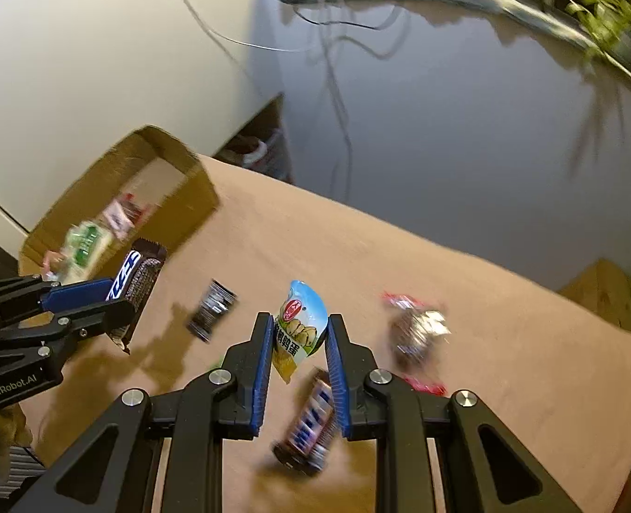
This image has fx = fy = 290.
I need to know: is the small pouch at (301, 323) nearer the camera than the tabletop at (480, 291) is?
yes
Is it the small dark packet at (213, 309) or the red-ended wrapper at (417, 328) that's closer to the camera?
the red-ended wrapper
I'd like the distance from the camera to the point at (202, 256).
10.7in
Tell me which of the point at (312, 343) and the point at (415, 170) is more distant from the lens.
the point at (415, 170)
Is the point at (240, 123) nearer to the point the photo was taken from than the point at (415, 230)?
yes
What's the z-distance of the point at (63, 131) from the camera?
9.6in
